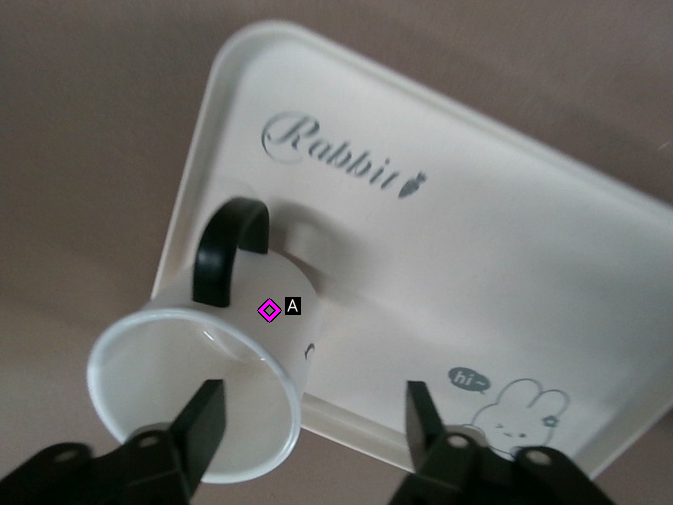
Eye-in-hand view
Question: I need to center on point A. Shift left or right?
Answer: left

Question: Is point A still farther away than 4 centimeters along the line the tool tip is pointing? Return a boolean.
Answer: false

